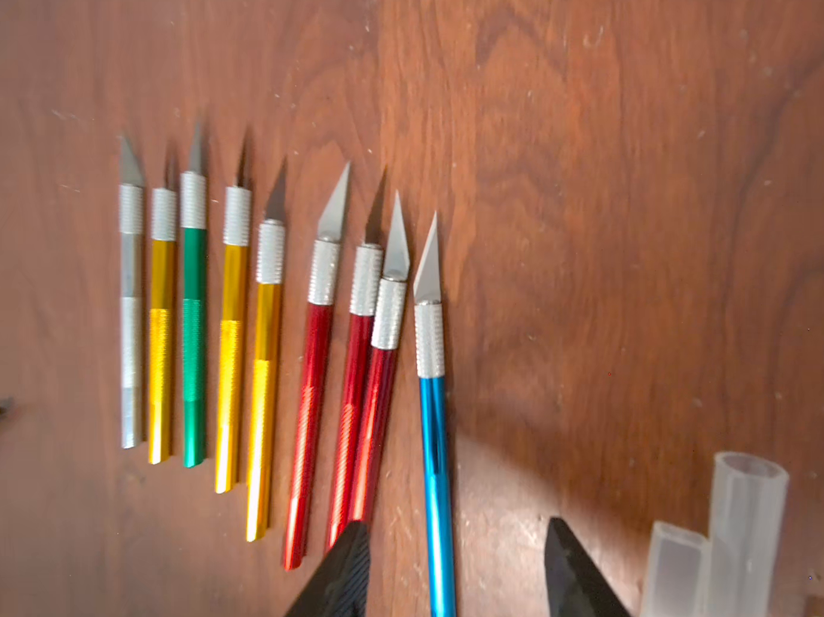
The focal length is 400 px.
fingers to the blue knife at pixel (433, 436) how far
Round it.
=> About 3 cm
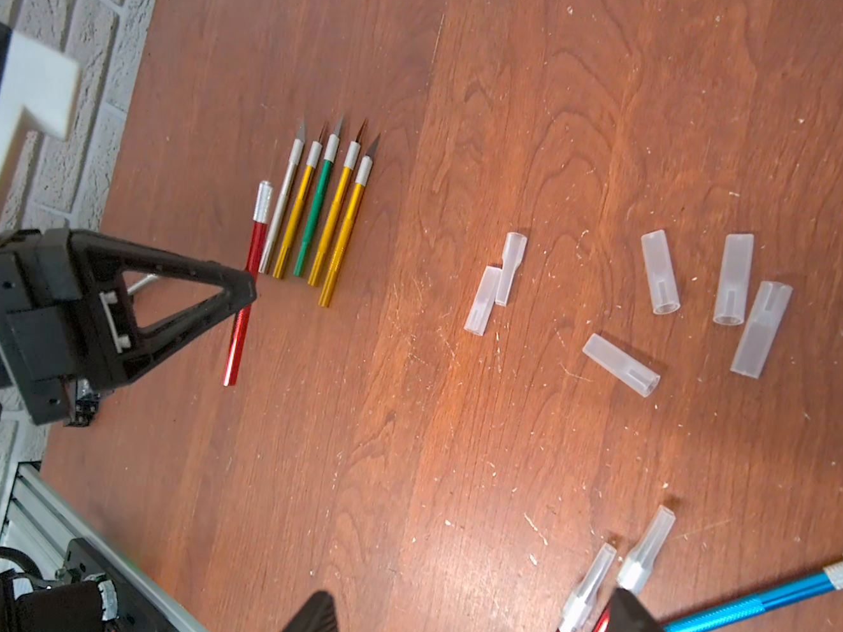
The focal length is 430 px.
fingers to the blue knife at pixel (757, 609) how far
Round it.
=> About 16 cm
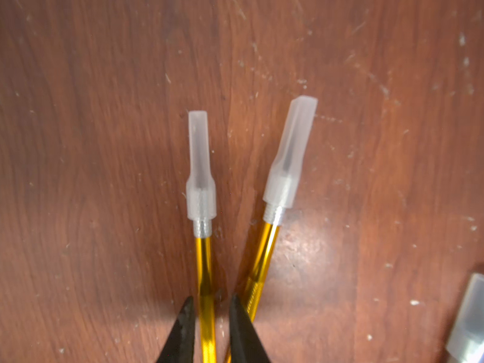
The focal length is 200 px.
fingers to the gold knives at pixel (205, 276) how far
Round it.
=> About 1 cm
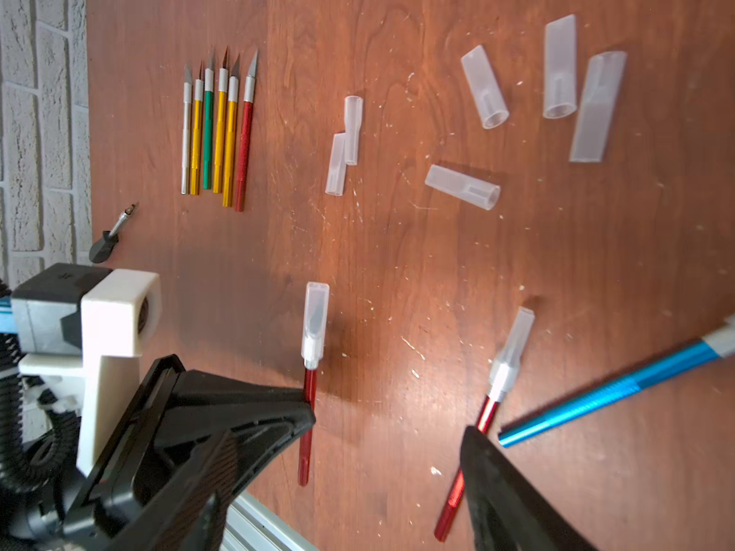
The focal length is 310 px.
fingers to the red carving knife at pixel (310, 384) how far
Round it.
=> About 9 cm
